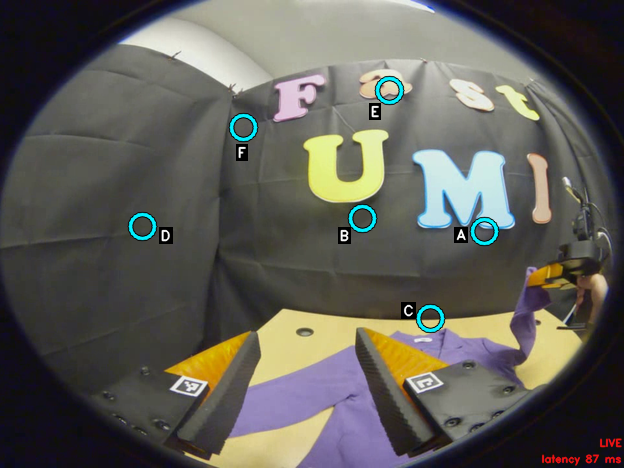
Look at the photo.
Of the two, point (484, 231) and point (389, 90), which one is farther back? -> Point (389, 90).
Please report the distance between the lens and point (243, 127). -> 1015 millimeters.
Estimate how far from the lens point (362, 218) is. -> 743 millimeters.
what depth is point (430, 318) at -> 633 millimeters.
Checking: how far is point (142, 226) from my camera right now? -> 637 millimeters.
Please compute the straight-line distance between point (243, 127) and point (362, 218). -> 902 millimeters.
